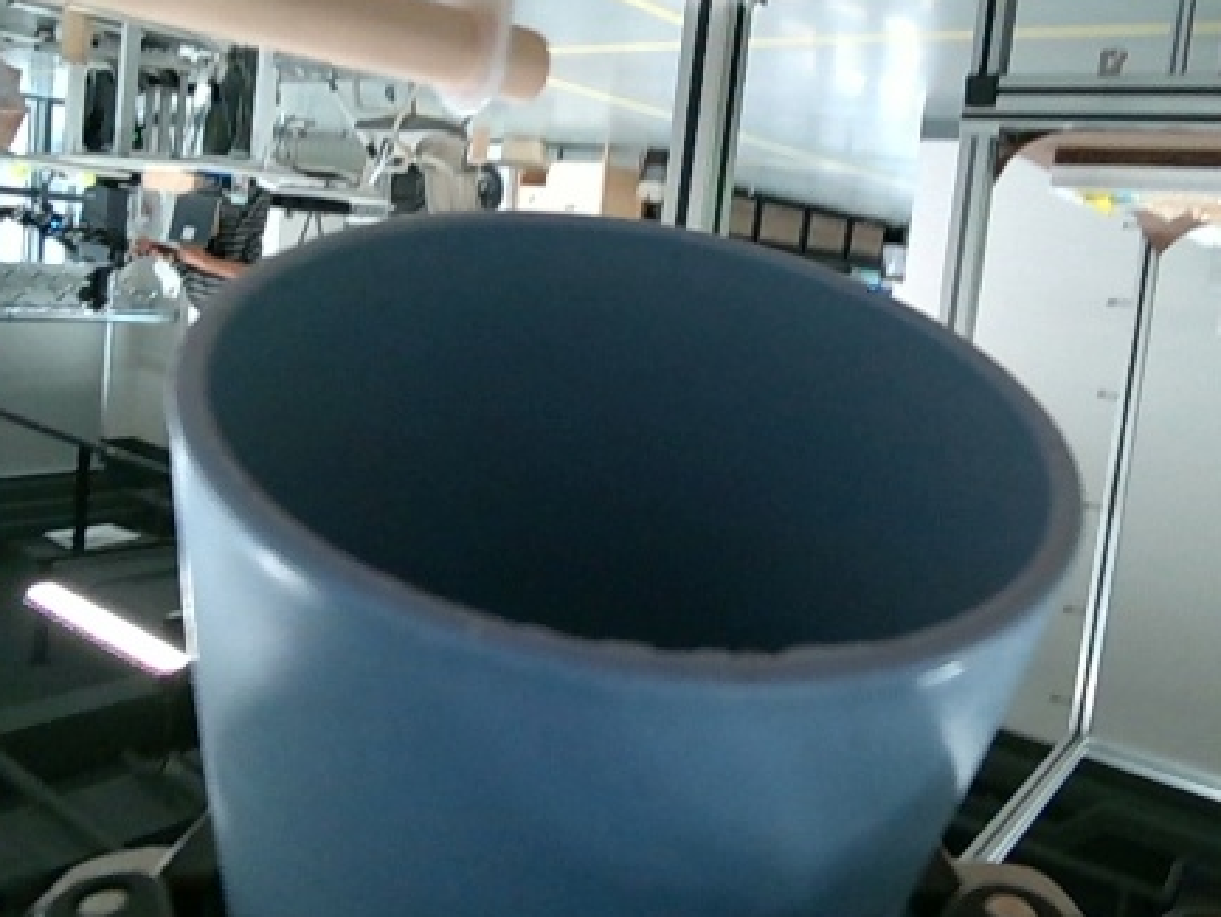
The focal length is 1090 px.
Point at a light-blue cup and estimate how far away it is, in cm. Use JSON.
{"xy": [625, 558], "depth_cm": 18.5}
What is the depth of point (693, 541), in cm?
18.0
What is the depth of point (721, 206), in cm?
82.8
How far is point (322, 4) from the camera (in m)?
0.162
